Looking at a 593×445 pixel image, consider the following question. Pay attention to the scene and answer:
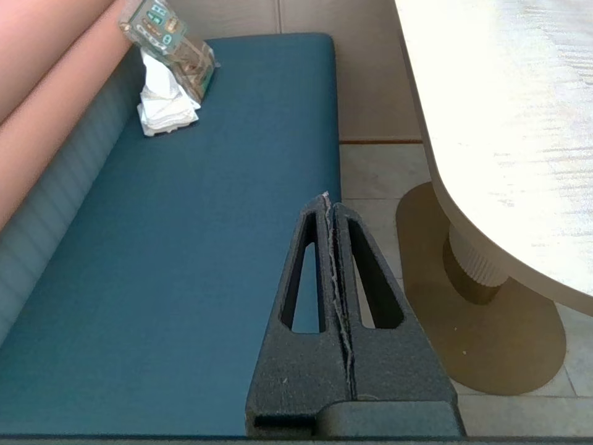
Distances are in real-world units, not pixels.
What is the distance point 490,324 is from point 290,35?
109.9cm

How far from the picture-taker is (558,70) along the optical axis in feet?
1.613

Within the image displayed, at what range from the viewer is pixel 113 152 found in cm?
95.8

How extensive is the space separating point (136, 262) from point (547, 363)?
1.064 meters

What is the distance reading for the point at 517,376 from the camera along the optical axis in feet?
3.466

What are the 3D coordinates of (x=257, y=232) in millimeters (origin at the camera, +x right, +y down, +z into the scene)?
(-73, 17, 750)

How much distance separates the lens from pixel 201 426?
0.521 metres

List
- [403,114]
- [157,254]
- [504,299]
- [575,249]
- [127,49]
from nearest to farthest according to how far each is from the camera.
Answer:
1. [575,249]
2. [157,254]
3. [127,49]
4. [504,299]
5. [403,114]

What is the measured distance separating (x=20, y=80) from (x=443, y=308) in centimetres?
114.7

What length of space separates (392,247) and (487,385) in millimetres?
517

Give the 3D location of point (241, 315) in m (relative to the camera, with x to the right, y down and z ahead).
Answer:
(-0.087, 0.146, 0.632)

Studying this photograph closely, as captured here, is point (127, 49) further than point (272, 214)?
Yes

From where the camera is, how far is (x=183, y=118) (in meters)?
0.998

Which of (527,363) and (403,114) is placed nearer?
(527,363)

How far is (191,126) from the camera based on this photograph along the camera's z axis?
39.67 inches

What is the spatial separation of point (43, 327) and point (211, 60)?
82.6 centimetres

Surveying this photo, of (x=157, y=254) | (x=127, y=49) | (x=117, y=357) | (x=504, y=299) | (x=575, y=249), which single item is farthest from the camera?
(x=504, y=299)

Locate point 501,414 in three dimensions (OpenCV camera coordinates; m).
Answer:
(0.511, 0.477, 1.000)

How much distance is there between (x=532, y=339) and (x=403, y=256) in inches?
16.86

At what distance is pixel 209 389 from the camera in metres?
0.555

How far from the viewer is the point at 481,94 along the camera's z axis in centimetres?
46.4

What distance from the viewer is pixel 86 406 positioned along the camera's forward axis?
55.2 centimetres
